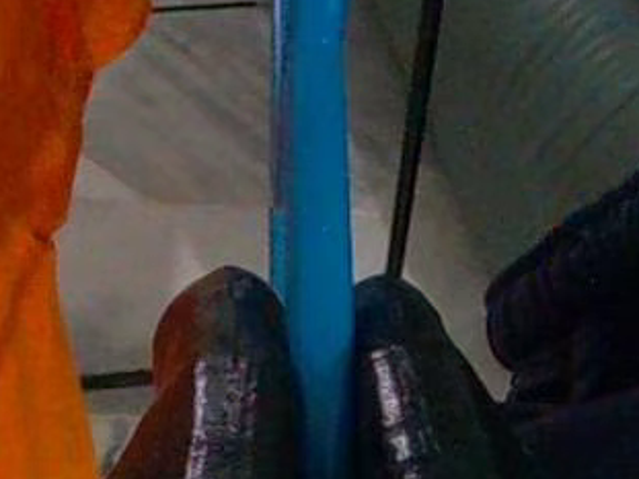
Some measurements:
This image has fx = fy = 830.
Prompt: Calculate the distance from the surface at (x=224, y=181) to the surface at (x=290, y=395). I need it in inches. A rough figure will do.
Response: 39 inches

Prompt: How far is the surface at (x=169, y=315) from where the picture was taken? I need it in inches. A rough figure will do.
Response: 3 inches

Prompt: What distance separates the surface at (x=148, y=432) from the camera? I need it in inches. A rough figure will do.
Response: 3 inches

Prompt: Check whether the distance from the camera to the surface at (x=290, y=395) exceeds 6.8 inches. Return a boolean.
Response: False

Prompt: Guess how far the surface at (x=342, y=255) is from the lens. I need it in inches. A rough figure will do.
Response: 3 inches

